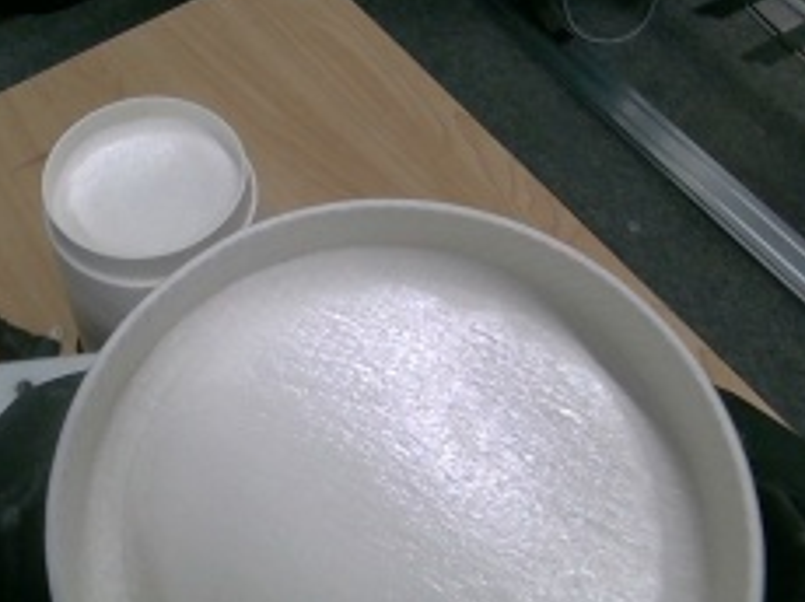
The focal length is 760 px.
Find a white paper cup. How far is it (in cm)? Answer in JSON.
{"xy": [152, 176], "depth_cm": 22.2}
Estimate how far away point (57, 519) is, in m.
0.072
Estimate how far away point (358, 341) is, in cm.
8.5
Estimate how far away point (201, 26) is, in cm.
58.4
